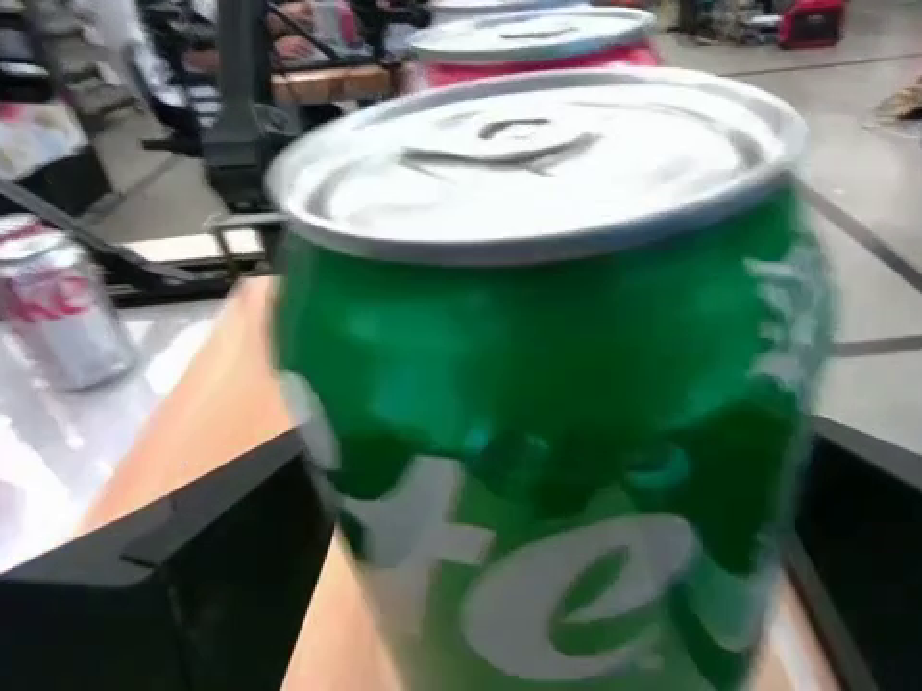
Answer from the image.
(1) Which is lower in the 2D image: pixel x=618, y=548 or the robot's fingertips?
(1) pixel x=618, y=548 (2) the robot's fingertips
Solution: (1)
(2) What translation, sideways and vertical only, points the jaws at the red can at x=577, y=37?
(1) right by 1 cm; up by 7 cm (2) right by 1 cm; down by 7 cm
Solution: (1)
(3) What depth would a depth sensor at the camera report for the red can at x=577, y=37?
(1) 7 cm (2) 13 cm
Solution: (2)
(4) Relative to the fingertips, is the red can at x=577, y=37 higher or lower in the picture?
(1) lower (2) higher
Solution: (2)
